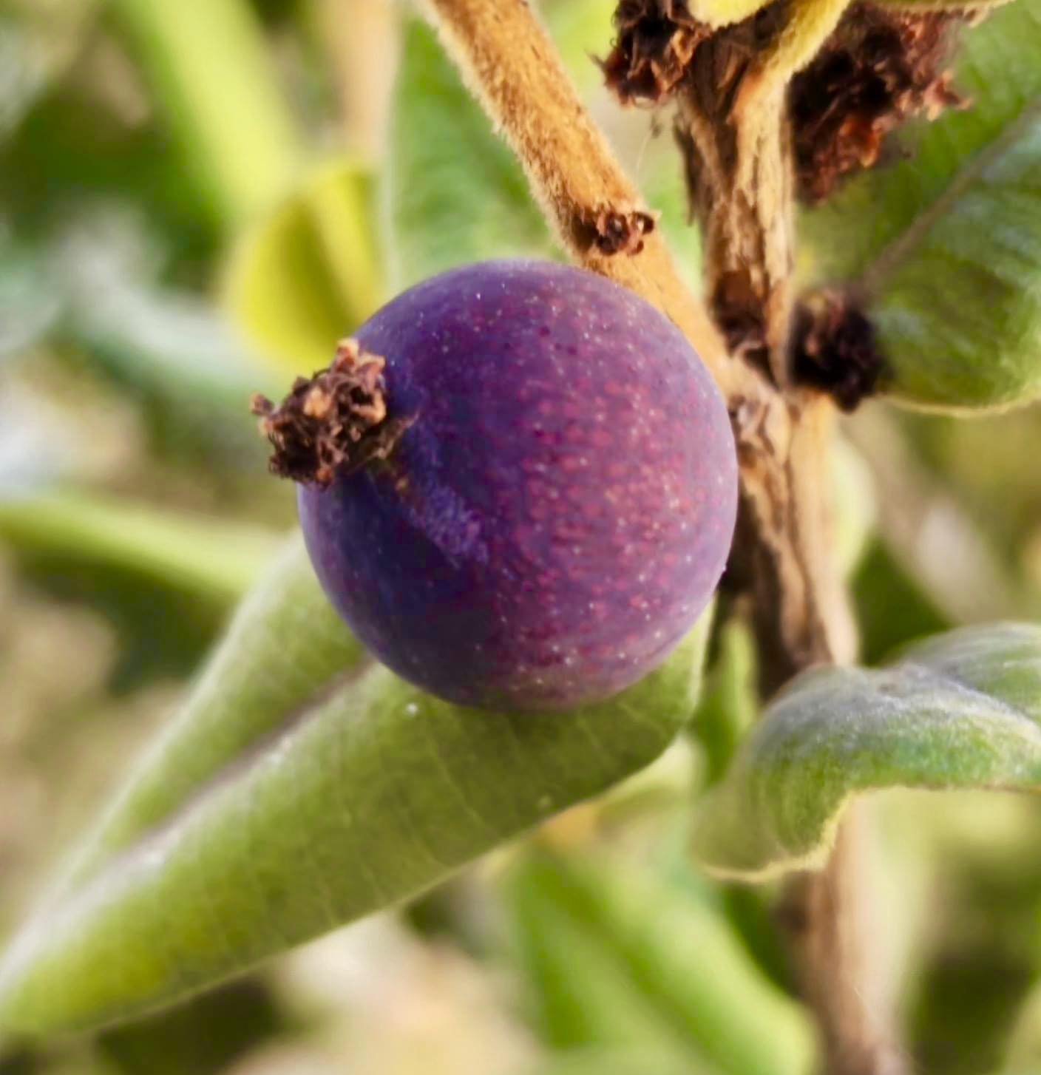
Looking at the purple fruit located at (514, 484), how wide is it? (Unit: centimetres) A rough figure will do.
~1 centimetre
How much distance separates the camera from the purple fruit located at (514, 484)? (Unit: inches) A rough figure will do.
~2 inches
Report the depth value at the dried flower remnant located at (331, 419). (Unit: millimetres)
~46 millimetres
